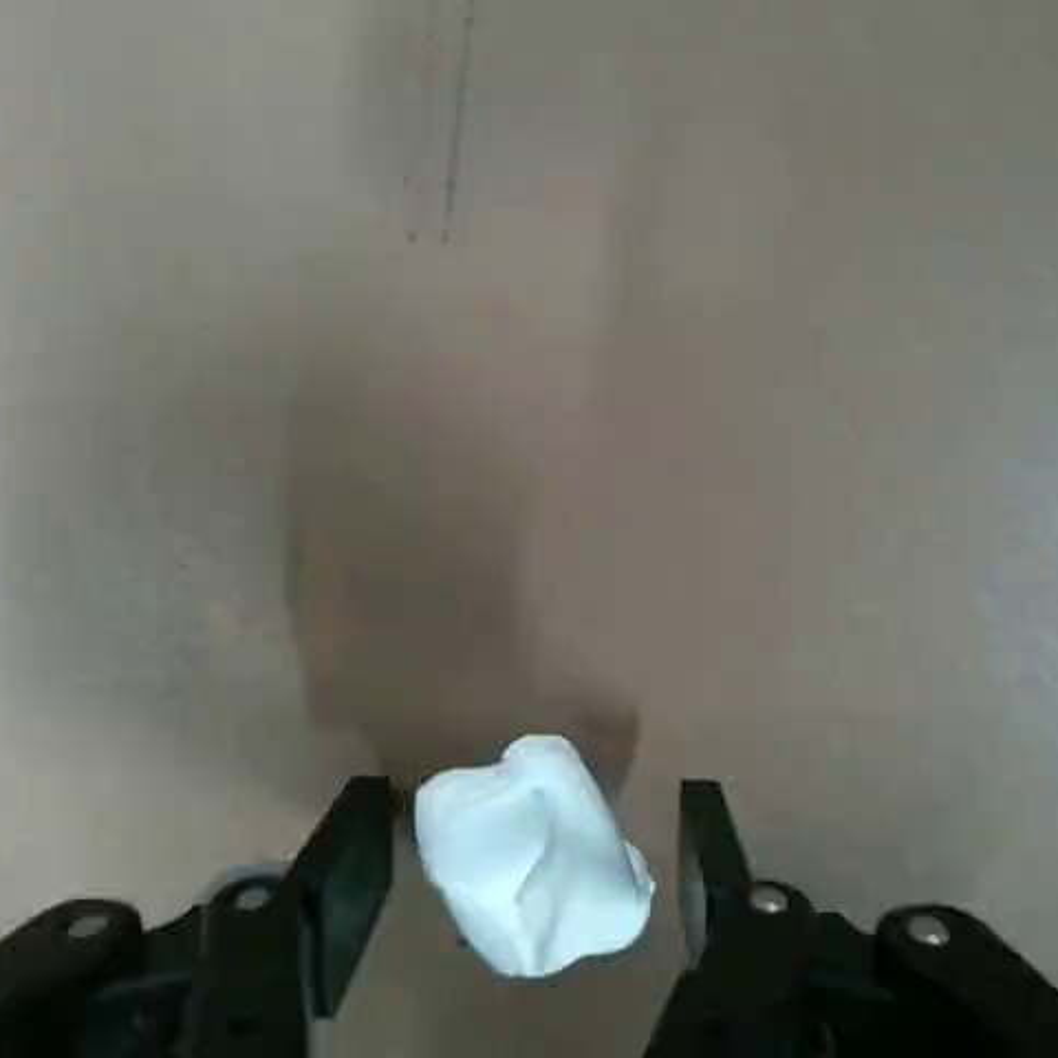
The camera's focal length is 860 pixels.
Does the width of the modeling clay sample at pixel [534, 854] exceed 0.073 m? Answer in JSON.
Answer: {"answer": false}
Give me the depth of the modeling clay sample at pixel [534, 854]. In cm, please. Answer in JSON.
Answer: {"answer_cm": 13.8}
